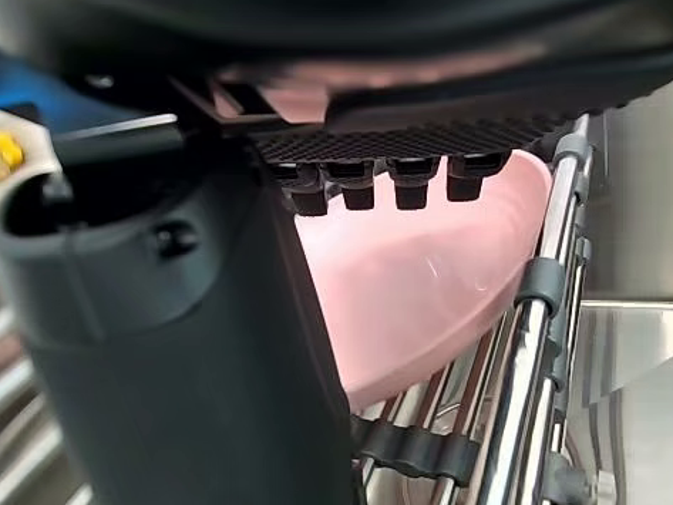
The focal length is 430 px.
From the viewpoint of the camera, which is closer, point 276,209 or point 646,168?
point 276,209

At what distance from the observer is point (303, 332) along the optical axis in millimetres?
63

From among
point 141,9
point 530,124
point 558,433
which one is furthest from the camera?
point 558,433

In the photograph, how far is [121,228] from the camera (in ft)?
0.152

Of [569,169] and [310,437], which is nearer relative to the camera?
[310,437]

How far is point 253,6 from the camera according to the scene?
4.2 cm

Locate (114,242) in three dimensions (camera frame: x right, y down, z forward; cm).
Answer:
(-2.2, -0.1, 4.6)

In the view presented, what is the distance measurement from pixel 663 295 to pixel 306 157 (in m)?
0.314

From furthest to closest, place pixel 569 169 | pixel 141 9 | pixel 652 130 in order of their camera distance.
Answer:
pixel 652 130
pixel 569 169
pixel 141 9

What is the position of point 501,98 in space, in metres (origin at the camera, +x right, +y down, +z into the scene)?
(0.021, -0.019, 0.052)

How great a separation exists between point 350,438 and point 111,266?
53mm

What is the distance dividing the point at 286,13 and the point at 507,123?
1.48 inches

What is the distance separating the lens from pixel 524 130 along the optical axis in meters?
0.065

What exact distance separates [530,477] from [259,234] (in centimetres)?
7.0

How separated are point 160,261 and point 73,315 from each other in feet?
0.034

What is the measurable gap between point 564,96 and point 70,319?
2.43 inches

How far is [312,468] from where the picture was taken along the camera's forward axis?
0.209ft

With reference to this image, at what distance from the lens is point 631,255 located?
0.276 metres

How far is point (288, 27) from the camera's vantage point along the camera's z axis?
1.69 inches

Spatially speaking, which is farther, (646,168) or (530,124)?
(646,168)

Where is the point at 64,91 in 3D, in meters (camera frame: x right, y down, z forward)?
(-0.030, -0.018, 0.052)

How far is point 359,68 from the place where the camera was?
0.154ft

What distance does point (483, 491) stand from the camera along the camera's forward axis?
2.95 inches
